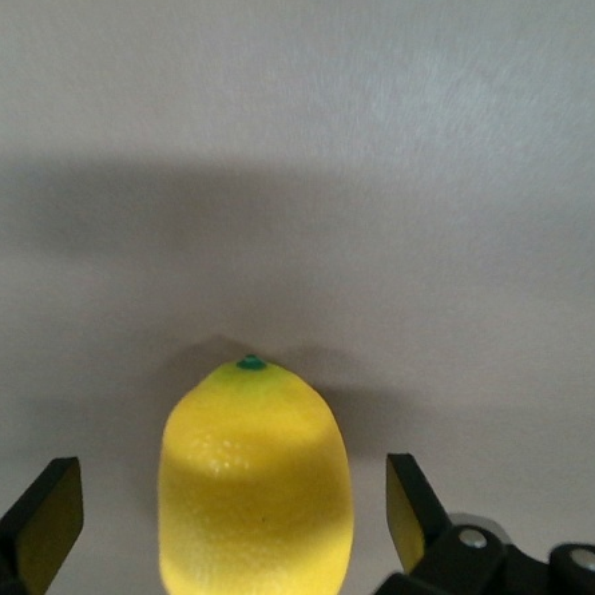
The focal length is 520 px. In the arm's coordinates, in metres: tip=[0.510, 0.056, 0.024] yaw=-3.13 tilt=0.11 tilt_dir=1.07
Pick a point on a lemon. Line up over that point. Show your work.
Lemon: pixel (254, 480)
Going straight down, the gripper lands at: (234, 464)
Error right in the picture ~ 0.008 m
Error up in the picture ~ 0.012 m, ignoring height (the point only appears below the landing spot because of the viewpoint)
Picture right, in the arm's axes = (cos(yaw), sin(yaw)) = (cos(-3.13), sin(-3.13)) = (-1.000, -0.012)
Picture up, in the arm's axes = (-sin(yaw), cos(yaw)) = (0.012, -1.000)
Move = error right * picture right + error up * picture up = 0.008 * (-1.000, -0.012) + 0.012 * (0.012, -1.000) = (-0.008, -0.012) m
Target = tip + move = (0.510, 0.056) + (-0.008, -0.012) = (0.502, 0.044) m
Distance to move = sqrt((-0.008)**2 + (-0.012)**2) = 0.014 m
Lined up already (within 0.02 m)? 0.014 < 0.02, so yes
